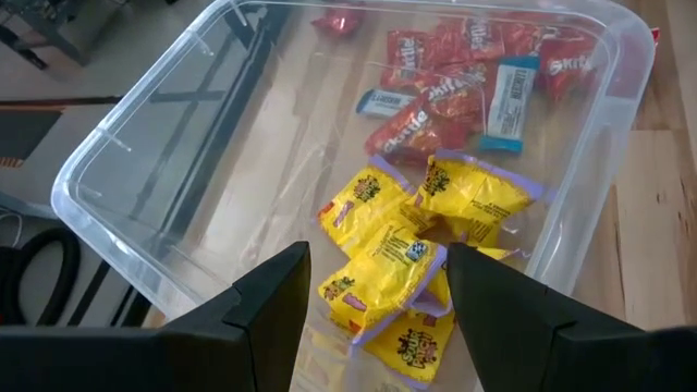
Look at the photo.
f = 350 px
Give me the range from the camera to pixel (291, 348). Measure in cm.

8.4cm

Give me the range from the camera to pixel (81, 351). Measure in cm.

3.5cm

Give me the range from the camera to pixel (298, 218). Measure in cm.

31.9cm

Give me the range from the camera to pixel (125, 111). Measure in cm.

21.6cm

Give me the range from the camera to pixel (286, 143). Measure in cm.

37.0cm

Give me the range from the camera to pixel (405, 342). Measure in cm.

20.9cm

